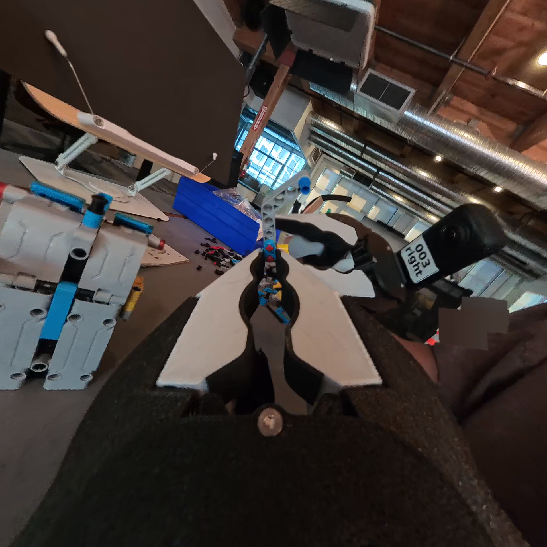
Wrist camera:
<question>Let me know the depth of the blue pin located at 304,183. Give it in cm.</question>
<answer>11.9</answer>
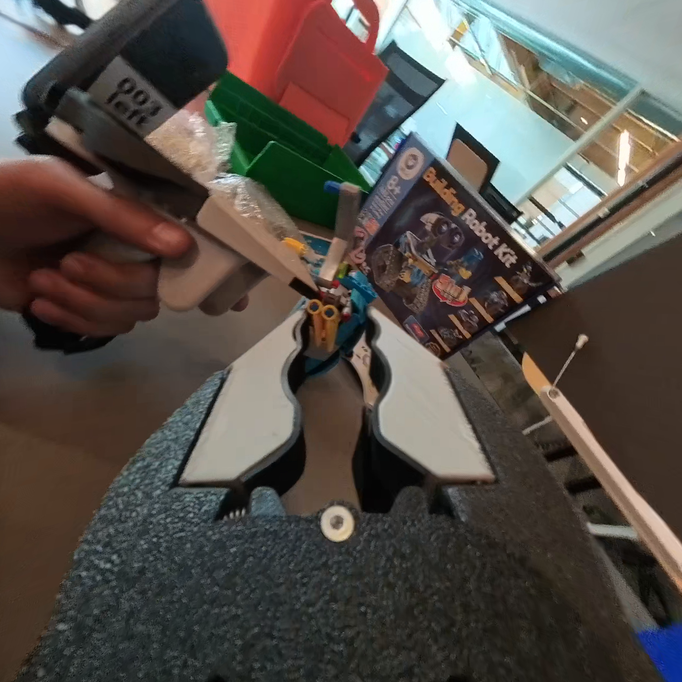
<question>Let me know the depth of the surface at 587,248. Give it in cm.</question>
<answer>302.9</answer>
